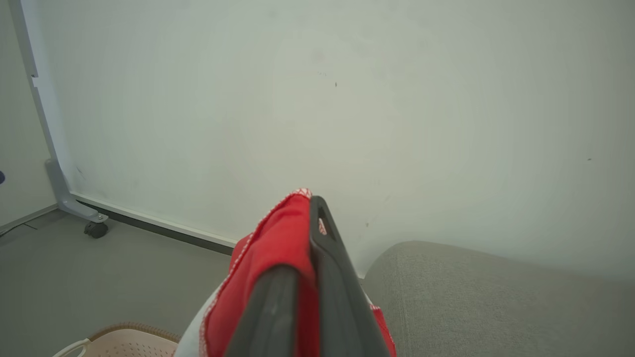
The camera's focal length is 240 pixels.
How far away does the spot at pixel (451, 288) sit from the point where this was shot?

approx. 372 millimeters

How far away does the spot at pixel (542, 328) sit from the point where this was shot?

approx. 309 millimeters

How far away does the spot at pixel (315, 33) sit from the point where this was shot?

approx. 492 millimeters

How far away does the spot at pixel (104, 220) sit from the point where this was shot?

approx. 791 millimeters

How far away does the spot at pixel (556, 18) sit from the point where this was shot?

approx. 384 millimeters

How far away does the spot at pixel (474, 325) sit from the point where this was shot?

approx. 314 millimeters

